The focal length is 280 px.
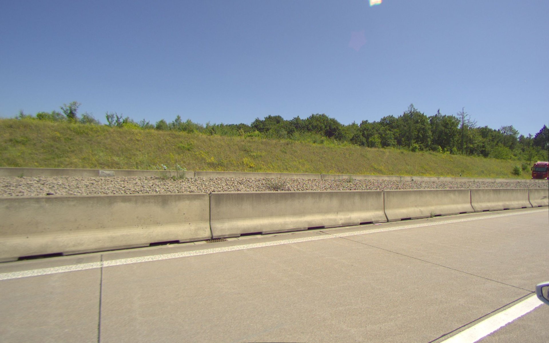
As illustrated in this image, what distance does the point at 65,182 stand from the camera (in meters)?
7.15

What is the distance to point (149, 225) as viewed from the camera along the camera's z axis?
5881 millimetres

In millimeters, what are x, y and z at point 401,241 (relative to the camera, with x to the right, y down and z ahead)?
(2789, 1473, 6301)

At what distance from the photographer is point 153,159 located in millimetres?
29281

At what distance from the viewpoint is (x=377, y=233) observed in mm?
7191

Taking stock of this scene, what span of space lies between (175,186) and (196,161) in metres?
24.5

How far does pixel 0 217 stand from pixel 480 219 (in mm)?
13059

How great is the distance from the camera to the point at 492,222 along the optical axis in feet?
30.4

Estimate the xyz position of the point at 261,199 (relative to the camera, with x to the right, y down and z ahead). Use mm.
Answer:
(-397, 638, 7258)

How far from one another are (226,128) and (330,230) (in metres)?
62.7

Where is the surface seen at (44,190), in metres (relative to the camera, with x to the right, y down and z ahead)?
(-5.12, 0.37, 6.21)

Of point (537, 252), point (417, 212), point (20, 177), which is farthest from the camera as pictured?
point (417, 212)

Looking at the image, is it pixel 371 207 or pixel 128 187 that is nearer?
pixel 128 187

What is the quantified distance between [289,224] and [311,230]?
65cm

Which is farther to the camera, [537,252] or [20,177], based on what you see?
[20,177]

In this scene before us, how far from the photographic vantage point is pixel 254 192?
719cm

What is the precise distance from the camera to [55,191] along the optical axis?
622 cm

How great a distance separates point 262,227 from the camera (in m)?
6.97

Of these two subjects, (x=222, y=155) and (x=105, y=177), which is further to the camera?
(x=222, y=155)

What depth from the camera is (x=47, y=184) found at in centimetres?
679

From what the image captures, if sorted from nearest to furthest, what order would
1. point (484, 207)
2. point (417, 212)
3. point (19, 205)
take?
point (19, 205) → point (417, 212) → point (484, 207)

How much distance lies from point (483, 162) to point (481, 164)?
4333mm

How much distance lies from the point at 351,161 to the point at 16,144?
40.9 meters
